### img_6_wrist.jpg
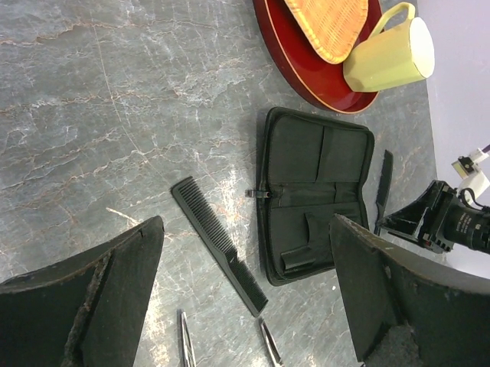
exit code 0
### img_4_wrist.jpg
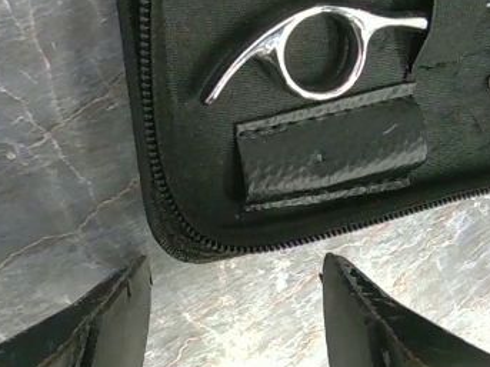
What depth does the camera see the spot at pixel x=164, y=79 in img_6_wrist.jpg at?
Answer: around 11.5 inches
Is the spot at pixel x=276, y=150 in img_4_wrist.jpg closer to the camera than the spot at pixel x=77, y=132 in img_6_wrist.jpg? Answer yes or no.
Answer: yes
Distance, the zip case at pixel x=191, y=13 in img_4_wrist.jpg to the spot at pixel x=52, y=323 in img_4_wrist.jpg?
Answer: around 2.9 inches
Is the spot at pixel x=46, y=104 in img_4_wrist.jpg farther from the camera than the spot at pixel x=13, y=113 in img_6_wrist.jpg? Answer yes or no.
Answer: no
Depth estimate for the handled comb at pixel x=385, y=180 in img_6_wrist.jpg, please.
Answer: around 22.2 inches
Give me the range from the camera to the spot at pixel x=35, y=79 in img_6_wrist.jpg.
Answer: around 8.9 inches
